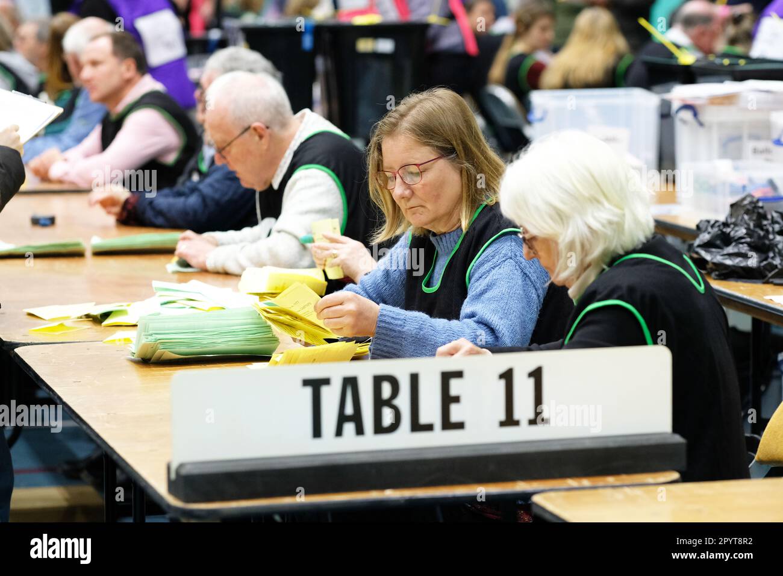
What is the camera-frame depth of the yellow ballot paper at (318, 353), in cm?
449.6
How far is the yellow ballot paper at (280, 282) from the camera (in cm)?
588.1
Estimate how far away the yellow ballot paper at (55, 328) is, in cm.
562.4
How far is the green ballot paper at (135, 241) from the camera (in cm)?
769.7
